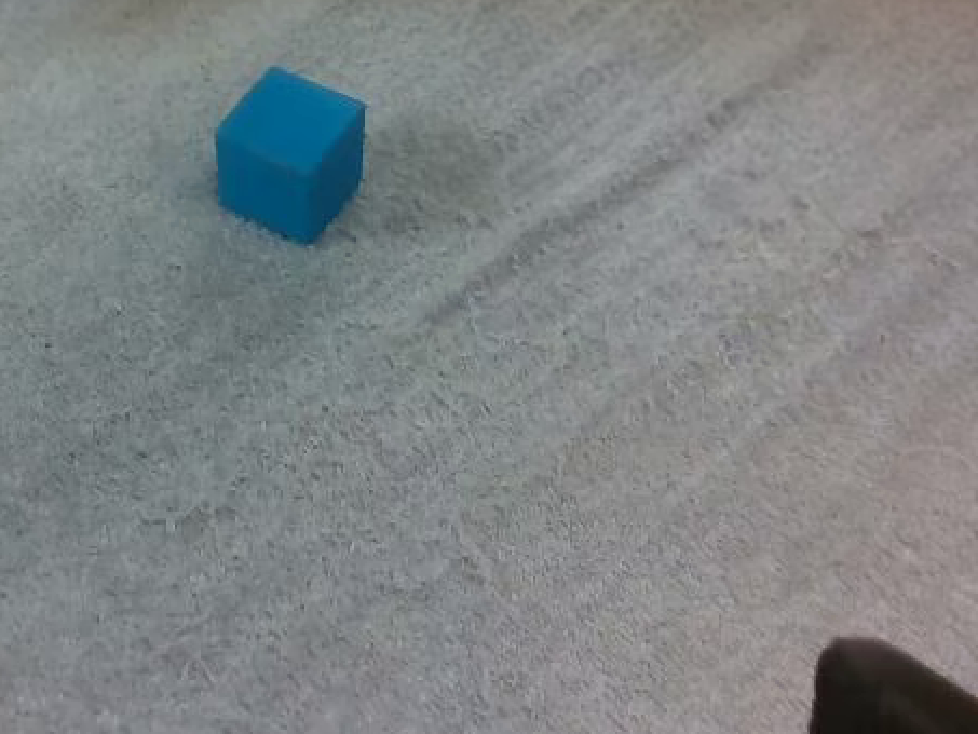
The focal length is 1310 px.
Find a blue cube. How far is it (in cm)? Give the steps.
Pixel: (290, 145)
Opposite edges: (258, 221), (322, 87)
Apparent size = sqrt((322 - 258)**2 + (221 - 87)**2) = 148 px
Actual size ~ 5.3 cm
Depth = focal length * actual size / apparent size = 1310 * 5.3 / 148 = 46.9 cm
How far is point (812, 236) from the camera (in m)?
0.487
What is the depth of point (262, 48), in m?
0.537
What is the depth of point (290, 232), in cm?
47.6
